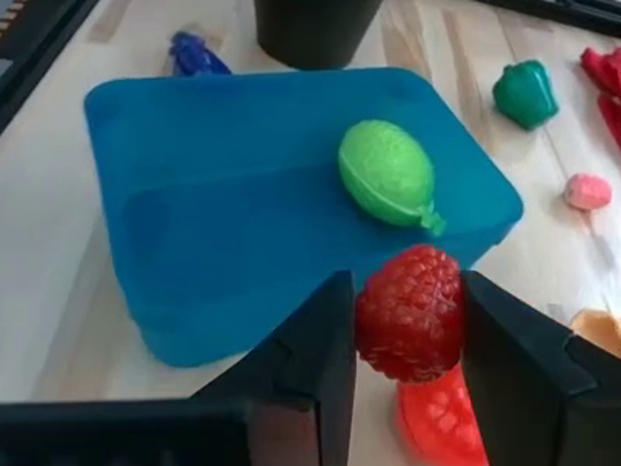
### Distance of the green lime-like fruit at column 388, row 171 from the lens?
27.5 centimetres from the camera.

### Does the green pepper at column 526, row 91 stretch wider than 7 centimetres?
no

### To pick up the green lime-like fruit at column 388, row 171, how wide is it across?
Looks like 5.0 centimetres.

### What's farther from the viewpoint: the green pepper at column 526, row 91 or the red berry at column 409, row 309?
Farther: the green pepper

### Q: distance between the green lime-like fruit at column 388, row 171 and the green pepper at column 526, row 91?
Close to 18.4 centimetres.

